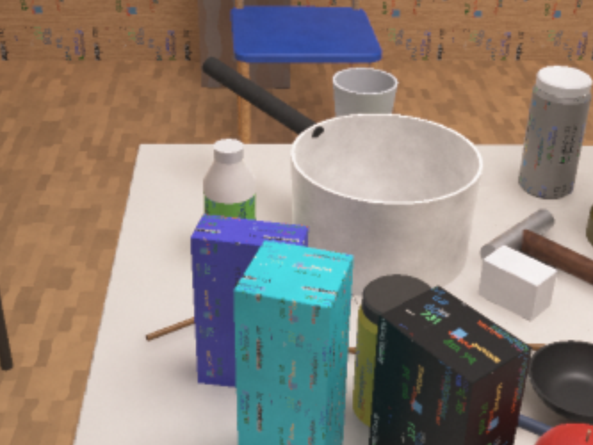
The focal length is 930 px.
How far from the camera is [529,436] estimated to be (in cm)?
78.4

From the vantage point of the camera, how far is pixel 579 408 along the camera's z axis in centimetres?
80.8

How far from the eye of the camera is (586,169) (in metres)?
1.197

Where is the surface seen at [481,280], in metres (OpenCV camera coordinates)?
(0.190, 0.060, 0.945)

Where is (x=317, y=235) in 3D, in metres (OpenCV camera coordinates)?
(0.022, 0.013, 0.946)

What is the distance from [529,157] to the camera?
43.66 inches

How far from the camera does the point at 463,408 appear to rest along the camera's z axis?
2.060ft

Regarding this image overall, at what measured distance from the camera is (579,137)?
3.555 feet

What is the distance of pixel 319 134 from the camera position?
1.034 metres

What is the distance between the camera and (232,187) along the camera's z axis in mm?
954

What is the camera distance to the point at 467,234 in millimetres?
965

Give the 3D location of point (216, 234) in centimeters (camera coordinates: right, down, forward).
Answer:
(-6.4, 0.9, 76.7)
